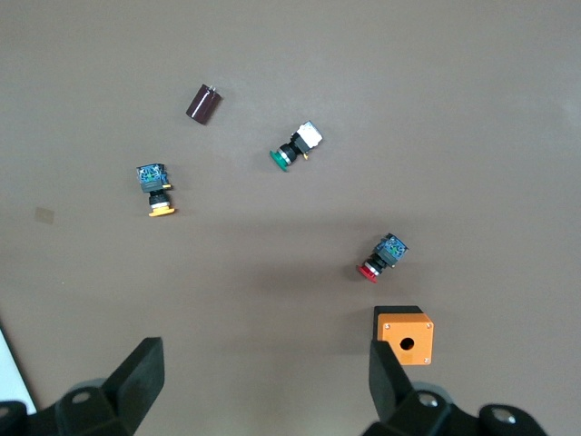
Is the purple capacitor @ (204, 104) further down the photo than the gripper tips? No.
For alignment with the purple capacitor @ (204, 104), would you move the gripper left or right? Hmm, left.
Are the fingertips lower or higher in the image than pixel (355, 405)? The fingertips are higher in the image.
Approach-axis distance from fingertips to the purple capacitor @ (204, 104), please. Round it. Around 37cm to go.
